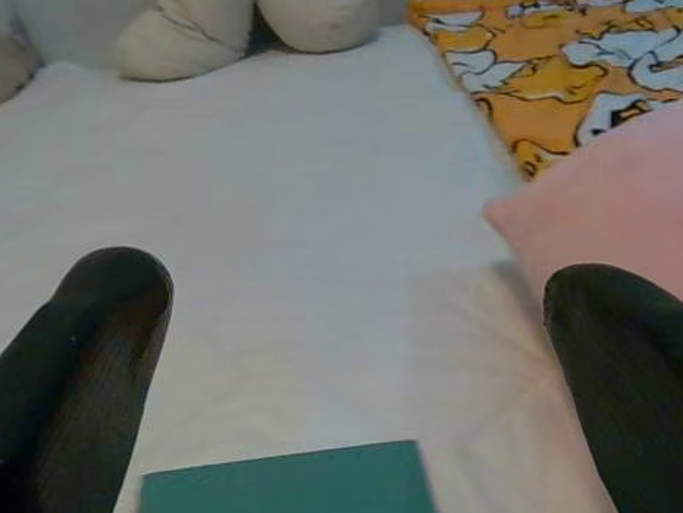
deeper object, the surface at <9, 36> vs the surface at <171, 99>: The surface at <9, 36>
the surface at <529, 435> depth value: 32.2 cm
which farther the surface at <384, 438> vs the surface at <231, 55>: The surface at <231, 55>
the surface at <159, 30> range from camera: 98.1 cm
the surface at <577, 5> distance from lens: 100.0 cm
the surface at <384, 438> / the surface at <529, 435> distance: 7.6 cm
